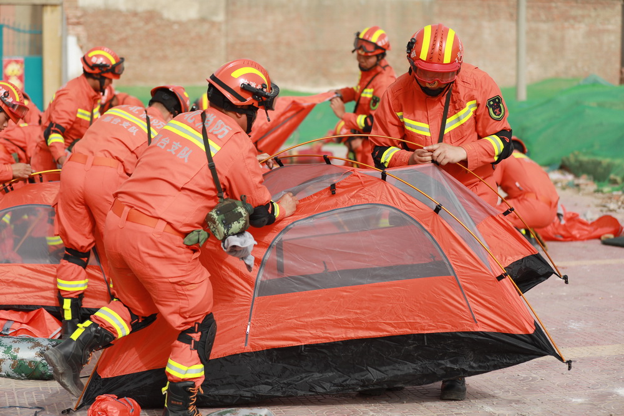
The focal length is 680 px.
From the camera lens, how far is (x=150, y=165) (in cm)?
337

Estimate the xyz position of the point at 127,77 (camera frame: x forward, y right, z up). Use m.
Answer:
(24.64, -6.67, 4.73)

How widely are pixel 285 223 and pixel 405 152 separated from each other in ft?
3.39

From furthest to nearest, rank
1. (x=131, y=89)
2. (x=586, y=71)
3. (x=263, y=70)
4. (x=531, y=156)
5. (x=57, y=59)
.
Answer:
(x=586, y=71) > (x=131, y=89) > (x=57, y=59) > (x=531, y=156) > (x=263, y=70)

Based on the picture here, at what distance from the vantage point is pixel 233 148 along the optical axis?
333 cm

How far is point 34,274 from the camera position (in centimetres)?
500

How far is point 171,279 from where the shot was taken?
329cm

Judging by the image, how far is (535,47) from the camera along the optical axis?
2714 centimetres

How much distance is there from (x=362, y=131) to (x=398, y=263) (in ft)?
12.5

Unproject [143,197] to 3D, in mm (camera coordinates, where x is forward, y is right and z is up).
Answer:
(3301, -818, 53)

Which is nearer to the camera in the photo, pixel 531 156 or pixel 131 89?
pixel 531 156

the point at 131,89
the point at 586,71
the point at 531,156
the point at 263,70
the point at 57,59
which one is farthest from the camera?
the point at 586,71

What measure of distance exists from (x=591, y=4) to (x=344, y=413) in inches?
1096

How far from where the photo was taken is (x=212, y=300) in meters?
3.53

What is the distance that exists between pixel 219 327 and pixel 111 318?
573 millimetres

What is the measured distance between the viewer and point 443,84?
424cm

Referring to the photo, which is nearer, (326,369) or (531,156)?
(326,369)

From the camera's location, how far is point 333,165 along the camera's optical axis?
4.04 meters

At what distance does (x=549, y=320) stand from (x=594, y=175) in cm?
734

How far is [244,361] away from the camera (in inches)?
145

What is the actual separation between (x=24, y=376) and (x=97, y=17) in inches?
866

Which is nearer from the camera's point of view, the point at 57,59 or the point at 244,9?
the point at 57,59

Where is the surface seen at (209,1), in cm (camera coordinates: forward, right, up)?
(2497, -374, 756)
